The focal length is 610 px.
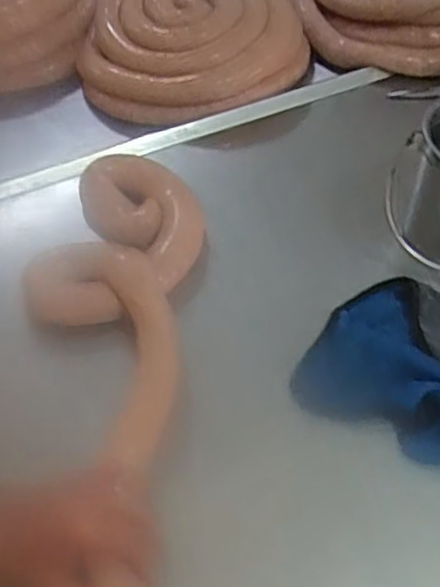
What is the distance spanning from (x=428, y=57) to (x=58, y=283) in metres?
0.589

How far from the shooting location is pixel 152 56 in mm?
796

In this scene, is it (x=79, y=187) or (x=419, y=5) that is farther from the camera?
(x=419, y=5)

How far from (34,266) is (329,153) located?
408 millimetres

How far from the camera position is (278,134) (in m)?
0.805

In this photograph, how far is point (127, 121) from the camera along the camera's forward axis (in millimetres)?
811

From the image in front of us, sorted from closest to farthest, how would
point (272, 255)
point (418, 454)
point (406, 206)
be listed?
1. point (418, 454)
2. point (406, 206)
3. point (272, 255)

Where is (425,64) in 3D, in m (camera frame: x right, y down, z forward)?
(0.279, -0.311, 0.853)

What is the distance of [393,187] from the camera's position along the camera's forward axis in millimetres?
626

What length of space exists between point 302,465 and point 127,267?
0.814 ft

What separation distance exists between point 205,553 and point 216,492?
55mm

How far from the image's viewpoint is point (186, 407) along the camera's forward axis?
1.984 ft

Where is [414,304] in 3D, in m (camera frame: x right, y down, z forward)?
(0.191, 0.011, 0.611)

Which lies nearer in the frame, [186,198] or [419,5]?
[186,198]

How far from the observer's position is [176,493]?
0.574m

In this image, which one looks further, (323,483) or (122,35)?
(122,35)

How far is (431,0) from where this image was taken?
81.3 cm

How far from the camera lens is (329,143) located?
2.654ft

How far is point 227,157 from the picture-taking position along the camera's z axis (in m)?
0.789

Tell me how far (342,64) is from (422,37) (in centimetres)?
10.7

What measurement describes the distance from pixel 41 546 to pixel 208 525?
7.54 inches

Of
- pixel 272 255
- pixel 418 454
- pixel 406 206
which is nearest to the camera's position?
pixel 418 454

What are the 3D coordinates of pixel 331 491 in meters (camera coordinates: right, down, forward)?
(0.099, 0.176, 0.544)
